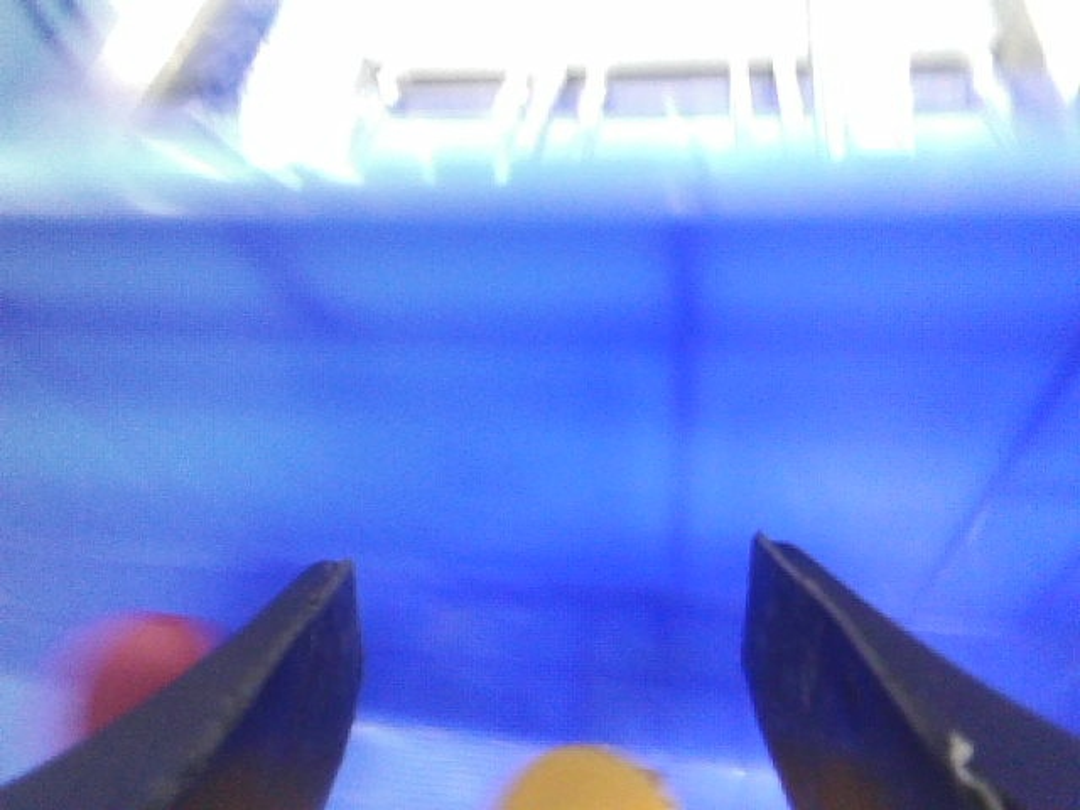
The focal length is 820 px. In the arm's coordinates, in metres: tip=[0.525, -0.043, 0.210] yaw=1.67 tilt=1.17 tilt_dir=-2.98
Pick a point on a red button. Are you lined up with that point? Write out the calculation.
Red button: pixel (127, 667)
Spot straight below the gripper: (600, 792)
Offset right in the picture: about -0.107 m
Offset up in the picture: about 0.034 m
Picture right, in the arm's axes = (cos(yaw), sin(yaw)) = (cos(1.67), sin(1.67)) = (-0.099, 0.995)
Picture up, in the arm's axes = (-sin(yaw), cos(yaw)) = (-0.995, -0.099)
Move = offset right * picture right + offset up * picture up = -0.107 * (-0.099, 0.995) + 0.034 * (-0.995, -0.099) = (-0.023, -0.110) m
Goal = tip + move = (0.525, -0.043) + (-0.023, -0.110) = (0.502, -0.153) m
Distance to move = sqrt((-0.023)^2 + (-0.110)^2) = 0.112 m
Lined up (within 0.02 m)? 0.112 >= 0.02, so no
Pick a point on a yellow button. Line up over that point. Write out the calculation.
Yellow button: pixel (583, 782)
Spot straight below the gripper: (600, 792)
Offset right in the picture: about -0.004 m
Offset up in the picture: about 0.001 m
Picture right, in the arm's axes = (cos(yaw), sin(yaw)) = (cos(1.67), sin(1.67)) = (-0.099, 0.995)
Picture up, in the arm's axes = (-sin(yaw), cos(yaw)) = (-0.995, -0.099)
Move = offset right * picture right + offset up * picture up = -0.004 * (-0.099, 0.995) + 0.001 * (-0.995, -0.099) = (-0.001, -0.004) m
Goal = tip + move = (0.525, -0.043) + (-0.001, -0.004) = (0.524, -0.047) m
Distance to move = sqrt((-0.001)^2 + (-0.004)^2) = 0.004 m
Lined up already (within 0.02 m)? 0.004 < 0.02, so yes
